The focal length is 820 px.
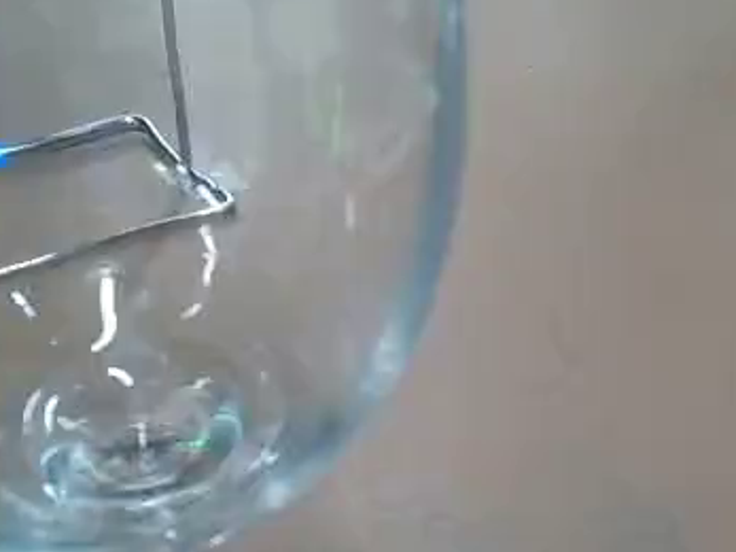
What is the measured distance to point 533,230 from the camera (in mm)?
353

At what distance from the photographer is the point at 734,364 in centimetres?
27.3

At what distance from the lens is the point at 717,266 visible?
1.068 feet

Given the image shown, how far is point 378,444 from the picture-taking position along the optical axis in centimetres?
24.4

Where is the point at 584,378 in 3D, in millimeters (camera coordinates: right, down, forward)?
(71, 34, 268)

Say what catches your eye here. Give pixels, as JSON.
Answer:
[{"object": "goblet", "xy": [126, 253]}]

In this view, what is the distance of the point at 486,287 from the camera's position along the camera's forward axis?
315mm

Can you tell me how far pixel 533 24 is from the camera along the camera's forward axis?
60.5 centimetres

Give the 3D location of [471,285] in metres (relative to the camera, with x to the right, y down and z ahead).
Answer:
(0.040, 0.004, 0.316)

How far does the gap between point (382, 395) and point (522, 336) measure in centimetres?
6.2

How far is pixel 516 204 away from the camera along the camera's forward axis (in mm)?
372

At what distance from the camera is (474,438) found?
9.64 inches
